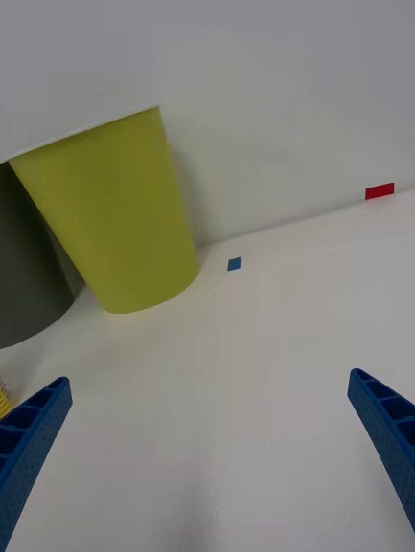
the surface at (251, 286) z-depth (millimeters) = 464
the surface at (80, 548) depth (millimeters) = 234
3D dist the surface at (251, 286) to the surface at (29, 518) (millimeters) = 313
